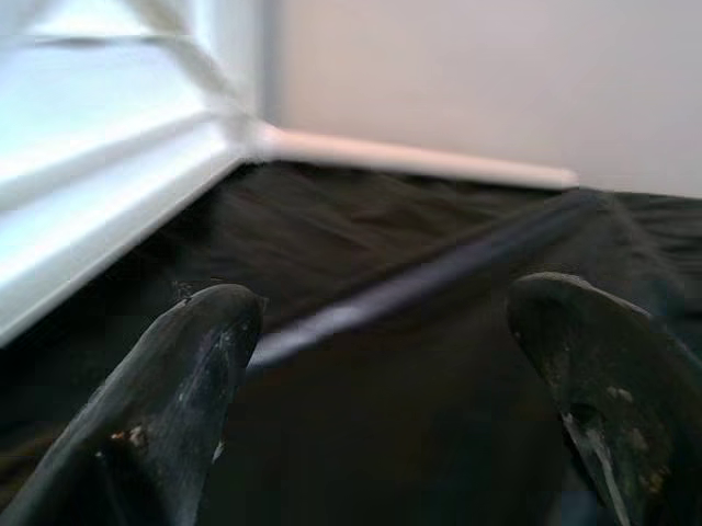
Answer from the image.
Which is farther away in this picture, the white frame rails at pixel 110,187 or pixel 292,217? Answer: Pixel 292,217 is deeper.
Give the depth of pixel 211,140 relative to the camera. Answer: Pixel 211,140 sits about 16.2 inches away.
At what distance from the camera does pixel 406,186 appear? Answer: Looks like 19.0 inches.
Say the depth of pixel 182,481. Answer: Roughly 2.6 inches.
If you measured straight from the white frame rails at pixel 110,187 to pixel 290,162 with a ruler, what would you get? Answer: I'd say 11.0 inches.
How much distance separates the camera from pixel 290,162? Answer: The camera is 20.8 inches from pixel 290,162.
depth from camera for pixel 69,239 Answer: Approximately 9.4 inches.
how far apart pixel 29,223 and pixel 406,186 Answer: Approximately 13.8 inches.
